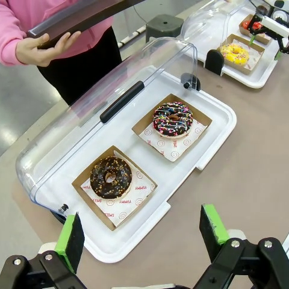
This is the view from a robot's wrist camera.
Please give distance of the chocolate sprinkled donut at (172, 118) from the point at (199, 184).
About 16 centimetres

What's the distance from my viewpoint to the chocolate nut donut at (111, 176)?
About 46 centimetres

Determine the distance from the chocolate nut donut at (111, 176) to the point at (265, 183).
About 35 centimetres

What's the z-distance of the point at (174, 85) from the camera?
About 57 centimetres

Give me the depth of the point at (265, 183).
About 44 centimetres

